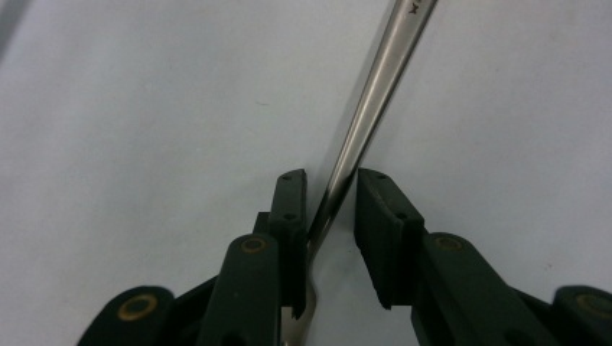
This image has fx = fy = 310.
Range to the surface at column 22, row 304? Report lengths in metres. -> 0.111 m
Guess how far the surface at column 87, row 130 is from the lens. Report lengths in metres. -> 0.108 m
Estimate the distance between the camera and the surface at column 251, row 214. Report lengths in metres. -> 0.109 m
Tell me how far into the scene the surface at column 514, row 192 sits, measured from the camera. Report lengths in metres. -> 0.107 m
